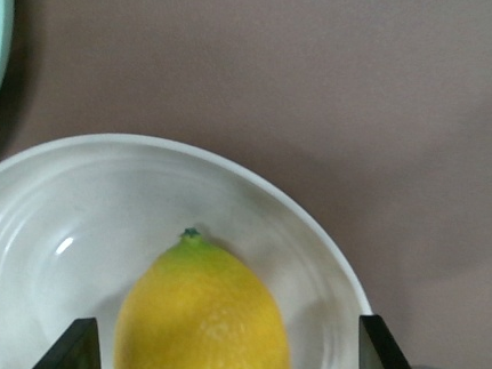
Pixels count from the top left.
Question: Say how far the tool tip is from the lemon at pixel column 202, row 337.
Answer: 0.030 metres

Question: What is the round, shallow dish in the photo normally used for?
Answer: Holding or serving food

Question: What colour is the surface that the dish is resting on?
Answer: The surface is a greyish brown.

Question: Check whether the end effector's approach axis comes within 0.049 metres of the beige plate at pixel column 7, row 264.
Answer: no

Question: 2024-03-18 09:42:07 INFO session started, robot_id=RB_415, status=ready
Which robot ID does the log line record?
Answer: The log line records the robot ID RB_415.

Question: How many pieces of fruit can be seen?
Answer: One

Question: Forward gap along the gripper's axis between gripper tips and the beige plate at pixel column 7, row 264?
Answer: 0.025 metres

